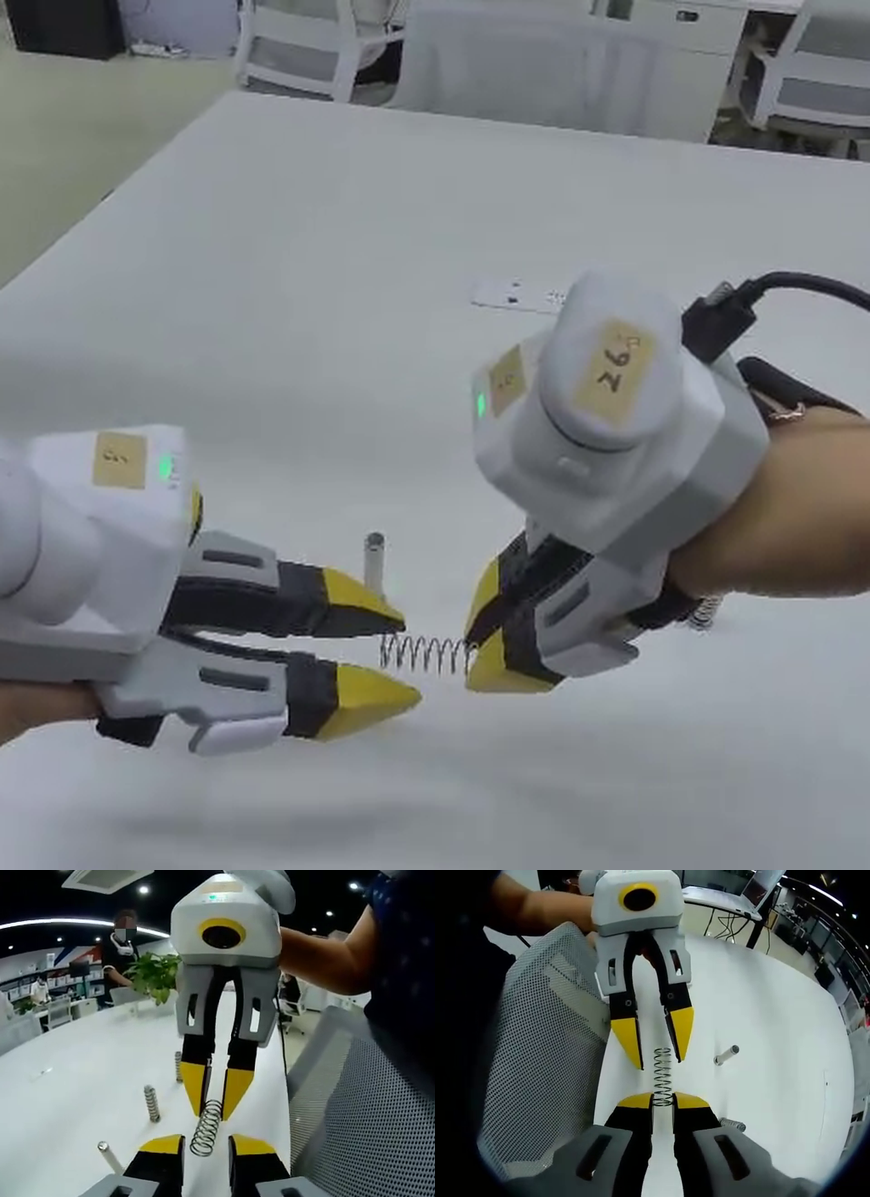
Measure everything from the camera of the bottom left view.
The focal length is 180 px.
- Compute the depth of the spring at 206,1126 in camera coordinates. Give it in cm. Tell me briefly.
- I'd estimate 12.9 cm.
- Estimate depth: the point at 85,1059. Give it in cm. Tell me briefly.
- It's about 39.5 cm away.
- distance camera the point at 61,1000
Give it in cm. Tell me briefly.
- I'd say 194.0 cm.
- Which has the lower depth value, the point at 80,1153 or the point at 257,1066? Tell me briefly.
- Going with the point at 80,1153.
